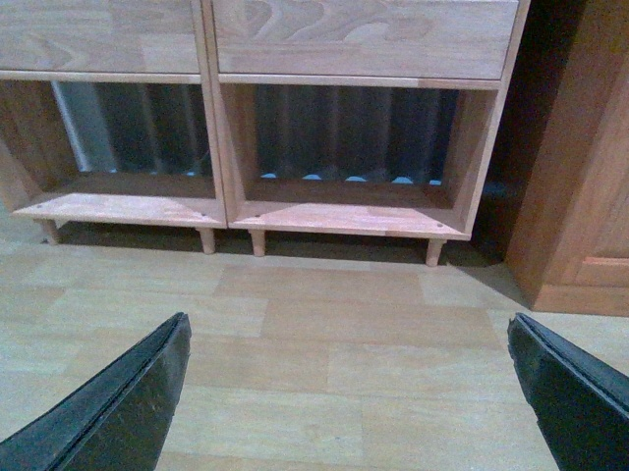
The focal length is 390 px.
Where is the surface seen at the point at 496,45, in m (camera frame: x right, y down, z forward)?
(0.347, -0.371, 0.739)

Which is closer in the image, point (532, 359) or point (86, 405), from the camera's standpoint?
point (86, 405)

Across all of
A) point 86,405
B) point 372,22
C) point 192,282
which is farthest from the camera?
point 192,282

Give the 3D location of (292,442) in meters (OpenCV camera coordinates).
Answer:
(-0.035, 0.321, 0.617)

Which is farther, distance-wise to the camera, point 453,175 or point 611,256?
point 453,175

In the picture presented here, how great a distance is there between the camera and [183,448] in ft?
1.973

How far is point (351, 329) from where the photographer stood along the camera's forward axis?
2.714 ft

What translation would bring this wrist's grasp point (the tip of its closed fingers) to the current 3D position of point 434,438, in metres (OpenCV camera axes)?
(0.185, 0.296, 0.522)

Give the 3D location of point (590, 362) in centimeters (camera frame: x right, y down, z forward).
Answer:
(5.6, 2.5, 7.9)

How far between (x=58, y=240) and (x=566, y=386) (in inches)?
48.89

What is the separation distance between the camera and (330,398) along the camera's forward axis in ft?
2.251

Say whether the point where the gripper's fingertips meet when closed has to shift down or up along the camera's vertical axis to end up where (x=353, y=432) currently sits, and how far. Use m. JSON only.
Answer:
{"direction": "down", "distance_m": 0.290}

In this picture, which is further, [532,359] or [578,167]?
[578,167]

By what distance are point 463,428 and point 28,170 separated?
3.805 feet

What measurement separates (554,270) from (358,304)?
0.413 metres

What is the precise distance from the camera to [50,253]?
3.359 feet

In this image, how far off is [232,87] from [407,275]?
2.016ft

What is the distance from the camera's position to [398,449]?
60.6cm

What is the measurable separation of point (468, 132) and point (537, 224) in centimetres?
26.8

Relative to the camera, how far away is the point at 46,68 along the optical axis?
821mm

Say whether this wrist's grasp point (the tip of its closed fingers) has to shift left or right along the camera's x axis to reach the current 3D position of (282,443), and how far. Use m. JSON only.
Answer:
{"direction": "left", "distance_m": 0.059}

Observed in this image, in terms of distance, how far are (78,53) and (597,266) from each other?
1145 mm

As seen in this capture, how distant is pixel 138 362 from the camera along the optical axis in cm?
7.9

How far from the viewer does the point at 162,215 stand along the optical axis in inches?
38.28

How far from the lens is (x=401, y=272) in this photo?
98.1 cm

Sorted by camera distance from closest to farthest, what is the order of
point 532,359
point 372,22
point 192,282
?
1. point 532,359
2. point 372,22
3. point 192,282

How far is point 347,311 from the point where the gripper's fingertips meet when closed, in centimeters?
78.2
